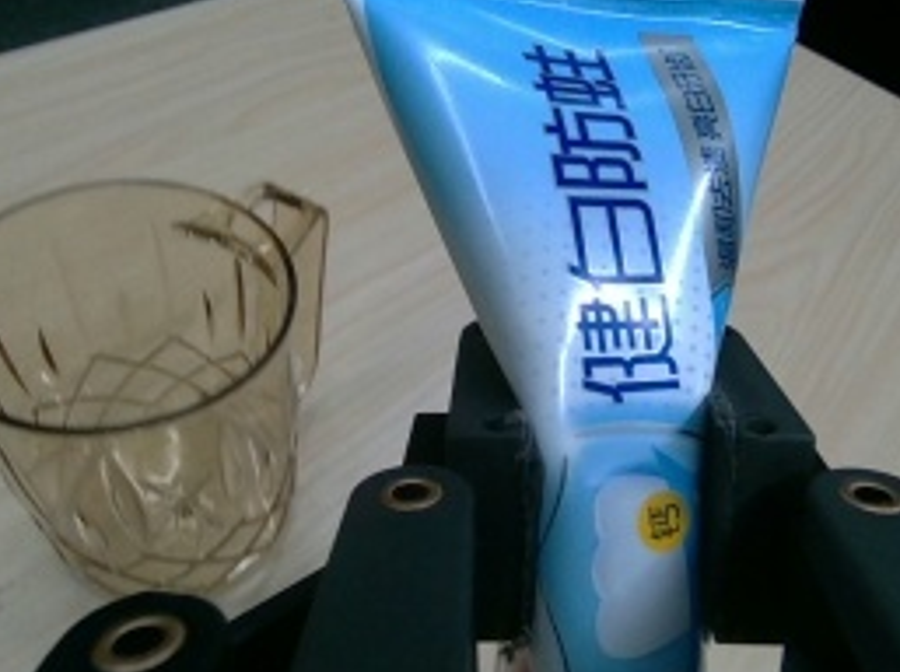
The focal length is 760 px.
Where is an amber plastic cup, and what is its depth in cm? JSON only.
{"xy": [124, 302], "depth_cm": 21.9}
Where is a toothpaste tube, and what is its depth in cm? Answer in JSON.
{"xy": [576, 50], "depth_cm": 8.9}
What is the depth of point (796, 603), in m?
0.08
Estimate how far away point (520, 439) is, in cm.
7.7
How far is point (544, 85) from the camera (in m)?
0.09
